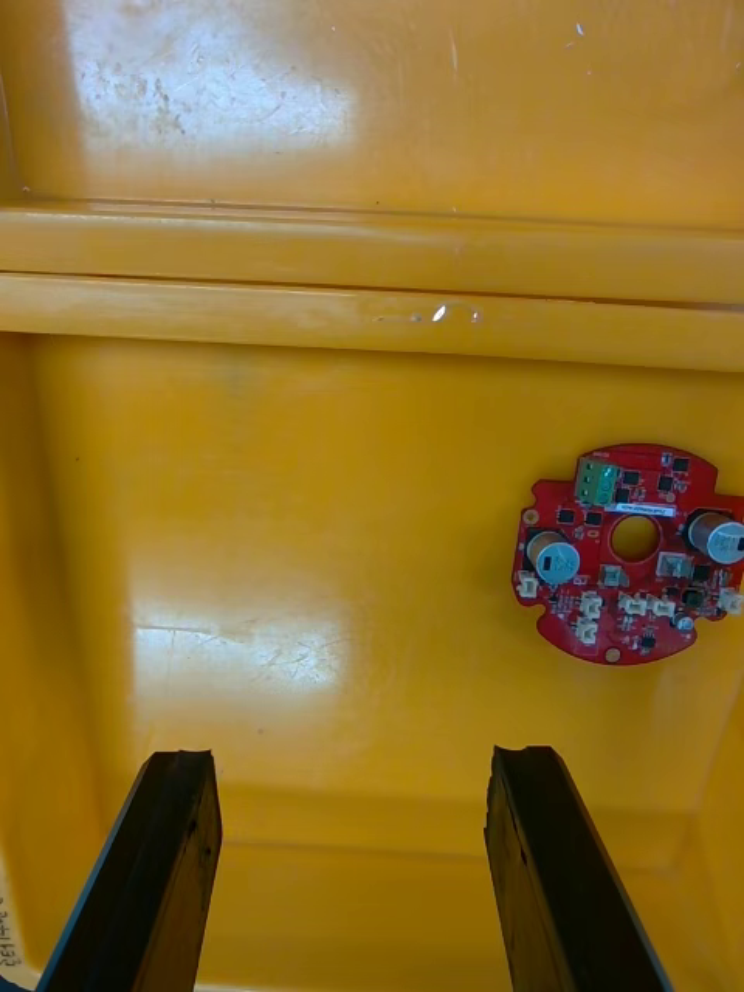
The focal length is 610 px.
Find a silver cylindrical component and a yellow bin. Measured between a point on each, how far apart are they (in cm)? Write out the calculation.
Silver cylindrical component: at (554, 560), depth ≈ 22.6 cm
Yellow bin: at (239, 442), depth ≈ 24.0 cm
Offset across the image ≈ 12.8 cm
Depth offset = 24.0 − 22.6 = 1.4 cm
Total distance = √(offset across the image² + depth offset²) = √(12.8² + 1.4²) = 12.9 cm
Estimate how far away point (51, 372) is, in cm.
23.3
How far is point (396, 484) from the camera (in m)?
0.243
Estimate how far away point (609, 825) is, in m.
0.306
